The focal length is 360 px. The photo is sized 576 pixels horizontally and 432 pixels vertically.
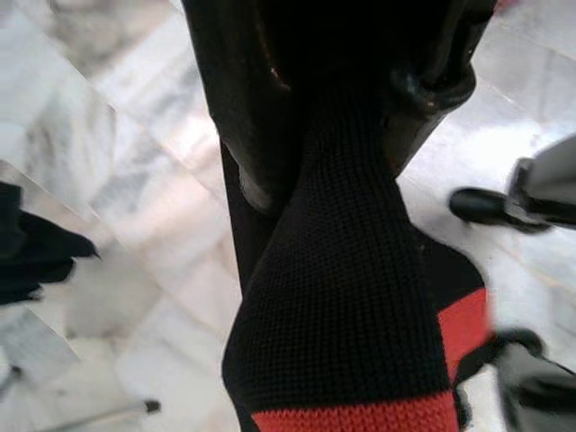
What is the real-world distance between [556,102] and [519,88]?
2.77 inches

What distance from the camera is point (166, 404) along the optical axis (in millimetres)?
877

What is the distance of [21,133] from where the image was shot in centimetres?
101.1

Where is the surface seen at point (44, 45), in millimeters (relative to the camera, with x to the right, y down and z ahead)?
(-683, -489, 999)

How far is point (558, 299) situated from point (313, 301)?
79.2 cm

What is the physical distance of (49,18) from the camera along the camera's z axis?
0.999m

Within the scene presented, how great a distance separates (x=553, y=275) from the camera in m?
0.666

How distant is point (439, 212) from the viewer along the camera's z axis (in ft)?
2.381

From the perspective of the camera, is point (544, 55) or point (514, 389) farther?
point (544, 55)

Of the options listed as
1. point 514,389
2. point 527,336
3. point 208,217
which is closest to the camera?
point 514,389

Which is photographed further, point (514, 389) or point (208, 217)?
point (208, 217)

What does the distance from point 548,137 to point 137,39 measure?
979 millimetres

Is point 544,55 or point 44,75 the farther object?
point 44,75

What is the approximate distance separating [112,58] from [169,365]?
2.644 ft

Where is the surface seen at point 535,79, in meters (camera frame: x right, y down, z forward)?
(0.484, -0.277, 0.706)

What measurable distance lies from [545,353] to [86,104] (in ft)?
3.920

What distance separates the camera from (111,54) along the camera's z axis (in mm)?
950

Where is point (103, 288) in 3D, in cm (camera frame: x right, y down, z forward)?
(-48.0, 17.5, 92.9)

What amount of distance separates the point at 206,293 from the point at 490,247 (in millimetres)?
623

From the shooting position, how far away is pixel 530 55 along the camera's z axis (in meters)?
0.710

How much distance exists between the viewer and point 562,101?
2.268ft

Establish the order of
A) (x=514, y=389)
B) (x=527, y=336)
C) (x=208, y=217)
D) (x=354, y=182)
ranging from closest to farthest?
(x=354, y=182) → (x=514, y=389) → (x=527, y=336) → (x=208, y=217)

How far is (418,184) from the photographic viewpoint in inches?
29.07
